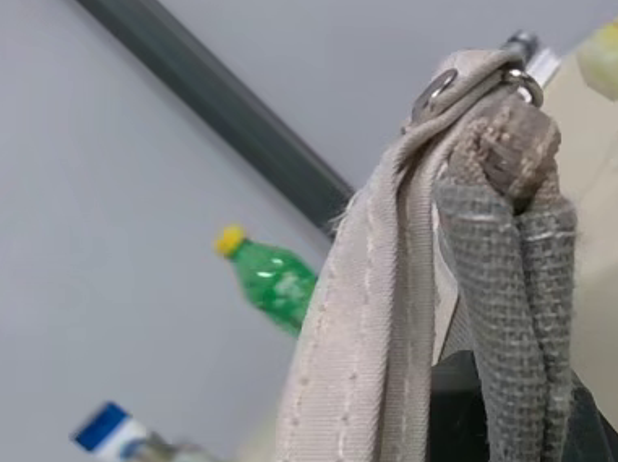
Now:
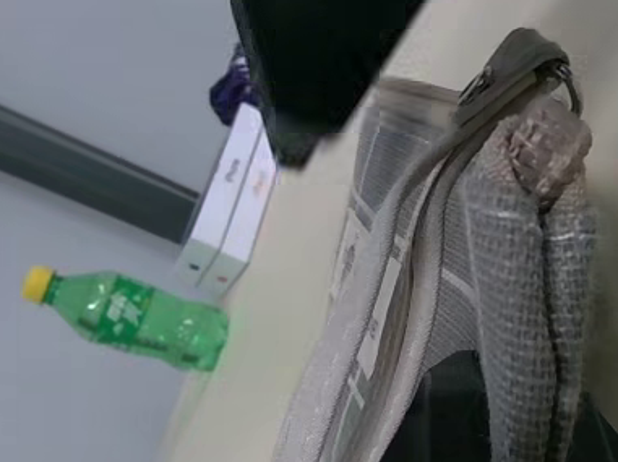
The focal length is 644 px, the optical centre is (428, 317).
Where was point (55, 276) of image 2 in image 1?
[247, 240]
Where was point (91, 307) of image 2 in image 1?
[262, 275]
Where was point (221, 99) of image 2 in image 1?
hidden
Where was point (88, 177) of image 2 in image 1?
[278, 157]
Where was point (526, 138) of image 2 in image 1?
moved
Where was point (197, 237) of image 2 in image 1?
hidden
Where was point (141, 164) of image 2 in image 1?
[325, 160]
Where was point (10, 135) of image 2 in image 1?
[229, 101]
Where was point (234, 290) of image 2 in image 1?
hidden
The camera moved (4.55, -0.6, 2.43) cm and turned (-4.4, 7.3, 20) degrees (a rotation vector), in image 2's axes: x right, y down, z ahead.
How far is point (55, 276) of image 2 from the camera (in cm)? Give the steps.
Same point in image 1: (247, 240)
Lens distortion: small
With the camera's turn undone = (247, 240) rotated by (4.4, -7.3, -20) degrees = (129, 271)
Parallax in x = 129 - 55 = 74 px
Pixels from centre = 129 - 428 = -299 px
Depth = (focal length * move right - pixels from centre * move ahead) / parallax = (644 * 4.55 - (-299) * 2.43) / 74 = (2930.2 - (-726.57)) / 74 = 3656.77 / 74 = 49.4 cm
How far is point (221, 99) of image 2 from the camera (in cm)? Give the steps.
Same point in image 1: hidden, so can't triangulate
Depth by eye: about 65.7 cm
